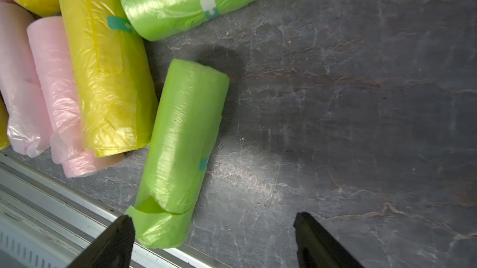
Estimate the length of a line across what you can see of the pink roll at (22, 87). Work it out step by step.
Physical size ≈ 14.0 cm
Opposite edges: (0, 2), (40, 152)
Size in pixels = √((40 - 0)² + (152 - 2)²) = 155 px
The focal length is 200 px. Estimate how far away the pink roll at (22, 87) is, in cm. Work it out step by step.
Distance = focal length × physical size / size in pixels = 200 × 14.0 / 155 = 18.1 cm
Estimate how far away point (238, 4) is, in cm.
14.9
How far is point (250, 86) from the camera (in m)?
0.176
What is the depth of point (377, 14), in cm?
14.7
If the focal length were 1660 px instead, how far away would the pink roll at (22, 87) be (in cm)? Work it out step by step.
Distance = focal length × physical size / size in pixels = 1660 × 14.0 / 155 = 149.9 cm
